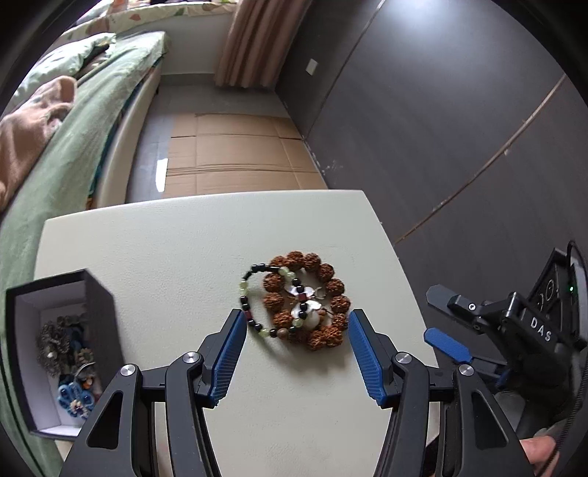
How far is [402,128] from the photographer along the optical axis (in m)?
0.570

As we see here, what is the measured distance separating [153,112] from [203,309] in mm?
1289

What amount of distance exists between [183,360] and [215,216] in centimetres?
18.1

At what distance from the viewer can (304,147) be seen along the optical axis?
1084 mm

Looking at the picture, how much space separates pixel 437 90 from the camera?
16.49 inches

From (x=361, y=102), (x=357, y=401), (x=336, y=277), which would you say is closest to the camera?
(x=357, y=401)

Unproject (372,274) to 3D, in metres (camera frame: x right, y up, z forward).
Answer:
(0.090, -0.022, 0.255)

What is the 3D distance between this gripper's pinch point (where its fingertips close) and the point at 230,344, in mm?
55

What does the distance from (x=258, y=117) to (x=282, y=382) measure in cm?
130.6

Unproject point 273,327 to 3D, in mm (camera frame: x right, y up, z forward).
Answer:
(-20, -64, 193)

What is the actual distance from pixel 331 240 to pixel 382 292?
84 mm

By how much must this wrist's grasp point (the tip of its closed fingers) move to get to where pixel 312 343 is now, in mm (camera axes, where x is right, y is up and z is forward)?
(14, -40, 51)

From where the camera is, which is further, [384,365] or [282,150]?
[282,150]

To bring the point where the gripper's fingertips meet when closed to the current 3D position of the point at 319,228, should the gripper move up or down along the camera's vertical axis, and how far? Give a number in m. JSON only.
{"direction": "up", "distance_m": 0.066}

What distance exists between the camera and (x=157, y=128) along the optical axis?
835 mm

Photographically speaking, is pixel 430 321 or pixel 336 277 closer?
pixel 336 277

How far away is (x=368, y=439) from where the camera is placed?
0.161 meters

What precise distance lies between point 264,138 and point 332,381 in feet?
3.646

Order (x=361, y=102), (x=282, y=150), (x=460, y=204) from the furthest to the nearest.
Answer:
(x=282, y=150) > (x=361, y=102) > (x=460, y=204)

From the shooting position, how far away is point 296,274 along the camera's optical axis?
0.221 metres

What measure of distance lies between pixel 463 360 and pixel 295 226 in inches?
9.07

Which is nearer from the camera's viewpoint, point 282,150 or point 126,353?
point 126,353

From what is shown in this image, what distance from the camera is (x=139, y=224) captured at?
0.619 ft

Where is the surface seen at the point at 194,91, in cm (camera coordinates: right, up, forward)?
(-65.1, 105.2, 106.1)

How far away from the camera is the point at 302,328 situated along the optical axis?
18.5 cm

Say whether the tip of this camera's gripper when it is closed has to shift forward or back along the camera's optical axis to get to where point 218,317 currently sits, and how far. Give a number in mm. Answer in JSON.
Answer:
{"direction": "forward", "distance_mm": 50}

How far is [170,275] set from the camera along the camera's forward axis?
181 millimetres
